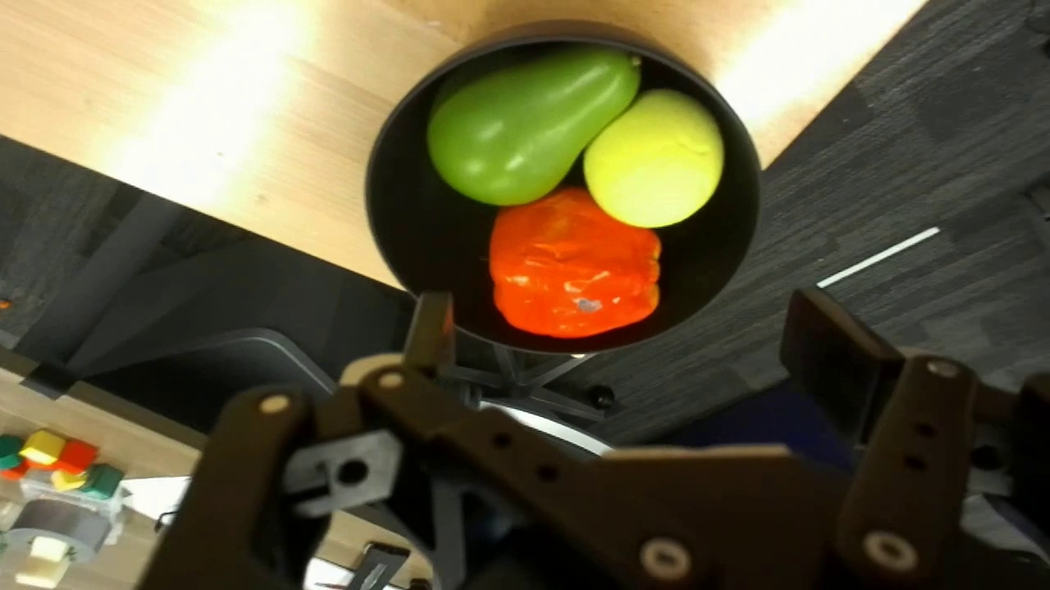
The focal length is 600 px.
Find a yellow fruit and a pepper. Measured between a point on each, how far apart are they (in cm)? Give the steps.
Yellow fruit: at (656, 160), depth ≈ 24.5 cm
Pepper: at (578, 270), depth ≈ 26.8 cm
Offset in the image plane ≈ 5.3 cm
Depth offset = 26.8 − 24.5 = 2.3 cm
Distance = √(offset in the image plane² + depth offset²) = √(5.3² + 2.3²) = 5.8 cm
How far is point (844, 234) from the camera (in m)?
1.391
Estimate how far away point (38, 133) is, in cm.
32.6
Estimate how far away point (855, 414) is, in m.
0.130
